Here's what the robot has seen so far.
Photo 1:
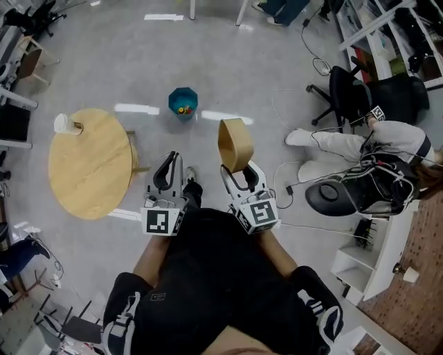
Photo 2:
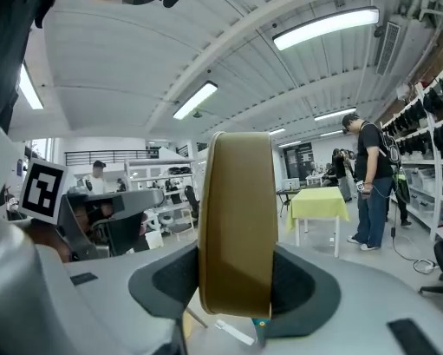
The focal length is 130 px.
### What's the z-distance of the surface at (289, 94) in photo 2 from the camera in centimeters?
238 cm

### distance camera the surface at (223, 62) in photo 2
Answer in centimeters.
161 cm

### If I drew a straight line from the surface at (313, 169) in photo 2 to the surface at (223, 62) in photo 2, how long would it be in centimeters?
513 cm

